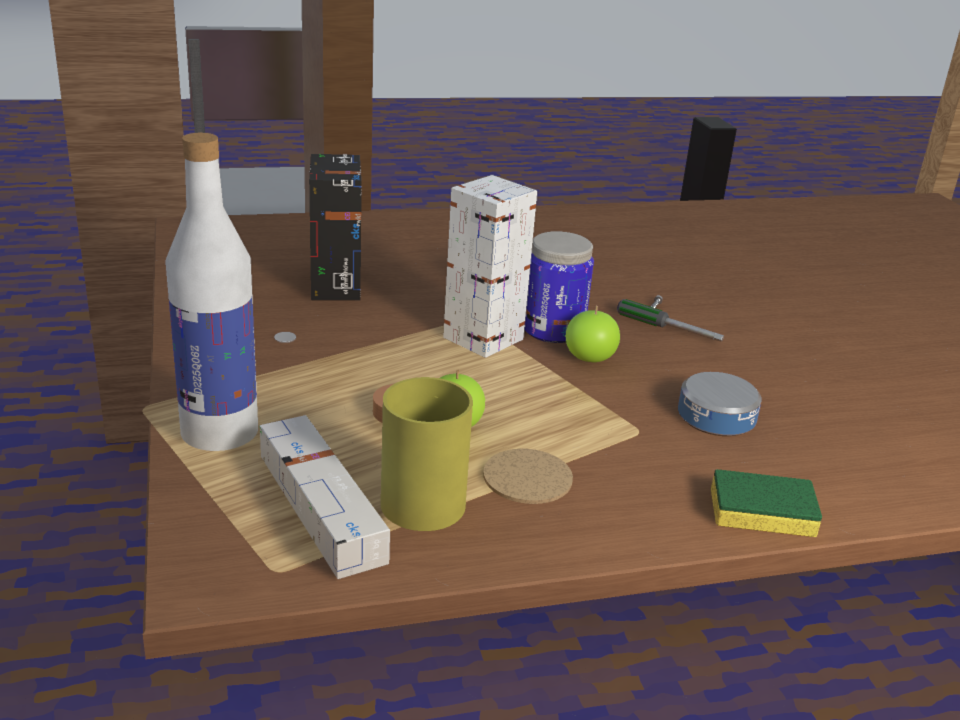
The jar at (557, 284) or the mug at (425, 453), which one's closer?
Answer: The mug, by the look of it.
How far does the box at (488, 264) lie from the point of view of this shot? Answer in metres.
Answer: The camera is 1.16 meters from the box at (488, 264).
Seen from the camera, which is farther off, the screwdriver at (659, 318) or the spot at (294, 515)?
Answer: That's the screwdriver at (659, 318).
I want the one farther from the camera, the spot at (398, 346) or the spot at (360, 466).
Answer: the spot at (398, 346)
nearer the camera? the spot at (598, 279) or the spot at (451, 300)
Answer: The spot at (451, 300), I think.
